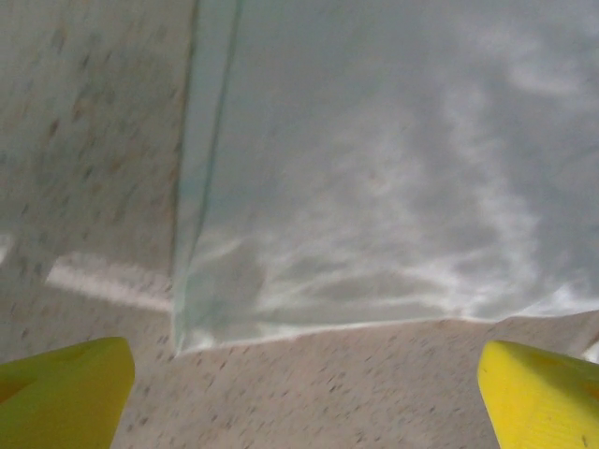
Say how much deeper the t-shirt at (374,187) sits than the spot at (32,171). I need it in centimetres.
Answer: 5.8 centimetres.
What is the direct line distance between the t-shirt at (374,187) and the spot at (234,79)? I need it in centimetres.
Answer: 8.4 centimetres.
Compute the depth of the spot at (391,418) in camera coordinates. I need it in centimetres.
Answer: 25.0 centimetres.
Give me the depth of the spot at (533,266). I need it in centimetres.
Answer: 25.7 centimetres.
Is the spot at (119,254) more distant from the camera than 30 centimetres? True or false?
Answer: False.
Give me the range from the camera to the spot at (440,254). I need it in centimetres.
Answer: 21.5 centimetres.
